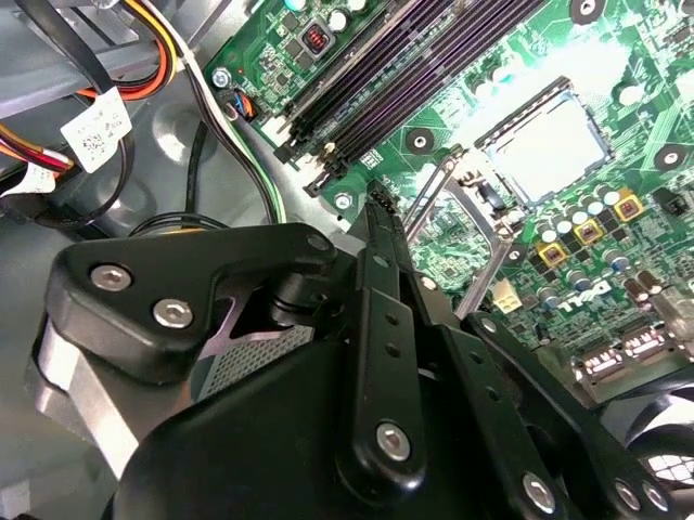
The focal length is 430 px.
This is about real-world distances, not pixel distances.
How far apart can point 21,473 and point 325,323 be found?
13.0 cm

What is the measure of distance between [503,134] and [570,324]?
11.8 cm

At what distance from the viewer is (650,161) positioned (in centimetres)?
18.0

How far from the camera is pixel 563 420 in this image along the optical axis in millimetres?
93

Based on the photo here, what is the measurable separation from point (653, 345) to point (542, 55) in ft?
0.533

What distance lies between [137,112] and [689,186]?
0.243 m

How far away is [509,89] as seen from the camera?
168 mm

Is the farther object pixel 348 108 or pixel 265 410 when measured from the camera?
pixel 348 108

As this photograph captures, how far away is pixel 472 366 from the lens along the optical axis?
0.291 feet

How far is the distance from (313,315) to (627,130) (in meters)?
0.153

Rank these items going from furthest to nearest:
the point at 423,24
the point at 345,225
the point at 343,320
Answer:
the point at 345,225, the point at 423,24, the point at 343,320

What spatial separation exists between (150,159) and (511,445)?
0.196 m

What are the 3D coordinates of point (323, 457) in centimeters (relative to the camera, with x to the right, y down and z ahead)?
(-0.3, 3.0, 6.4)

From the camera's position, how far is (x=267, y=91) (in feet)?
0.569

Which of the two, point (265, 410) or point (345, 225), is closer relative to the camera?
point (265, 410)

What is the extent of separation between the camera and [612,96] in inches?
6.58

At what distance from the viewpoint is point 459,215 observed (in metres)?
0.199

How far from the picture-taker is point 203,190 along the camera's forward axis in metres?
0.211

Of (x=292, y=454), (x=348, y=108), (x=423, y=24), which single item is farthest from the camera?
(x=348, y=108)

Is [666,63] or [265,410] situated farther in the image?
[666,63]

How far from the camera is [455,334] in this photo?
0.099m

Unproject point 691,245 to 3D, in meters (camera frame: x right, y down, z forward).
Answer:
(0.163, -0.006, 0.200)

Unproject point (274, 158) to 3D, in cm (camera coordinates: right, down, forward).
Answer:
(-3.2, -4.5, 19.4)
